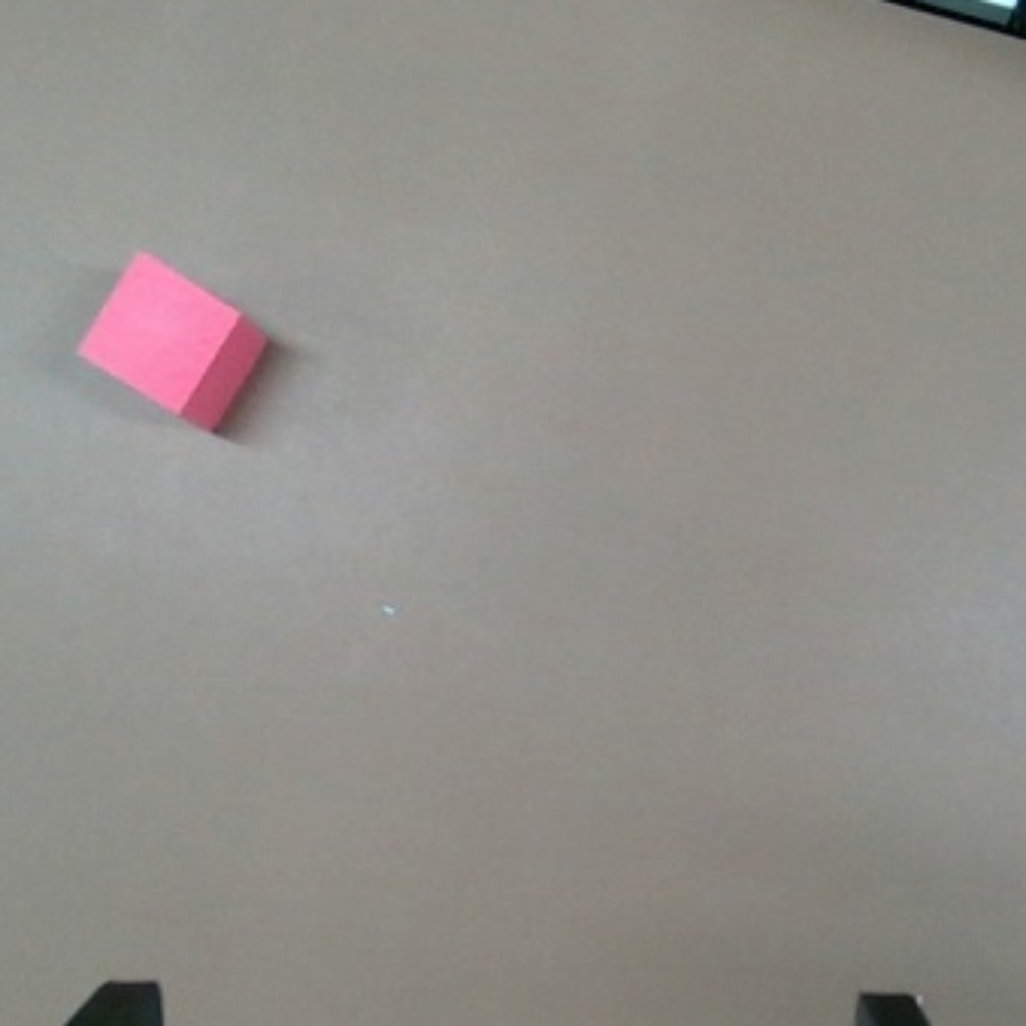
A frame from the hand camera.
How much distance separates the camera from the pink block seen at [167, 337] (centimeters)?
It's 57.2 centimeters away.
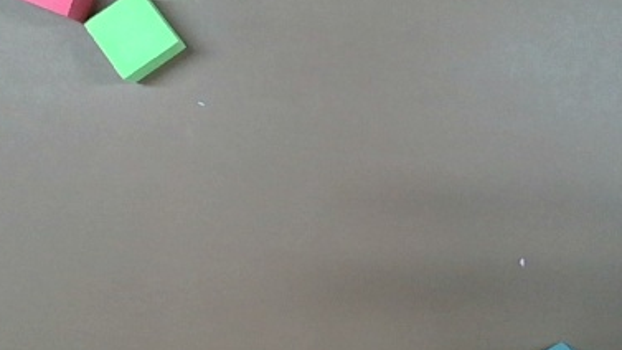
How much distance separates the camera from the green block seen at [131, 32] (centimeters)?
It's 56.1 centimeters away.
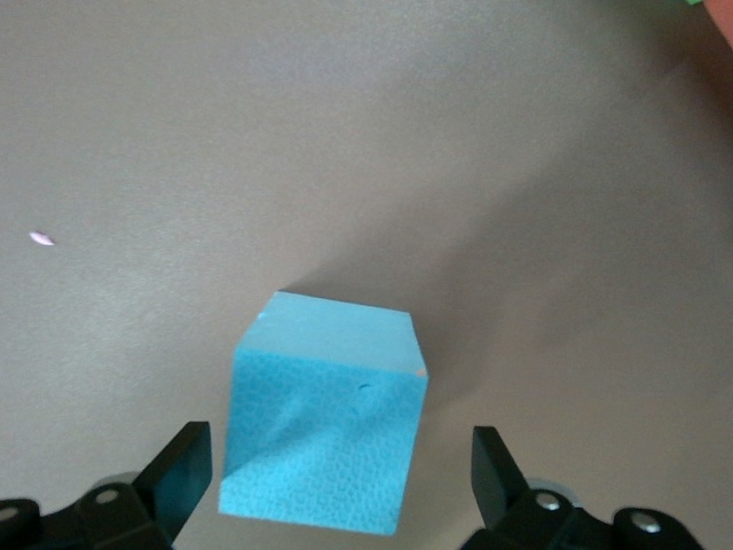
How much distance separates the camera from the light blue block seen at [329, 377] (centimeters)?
It's 13.2 centimeters away.
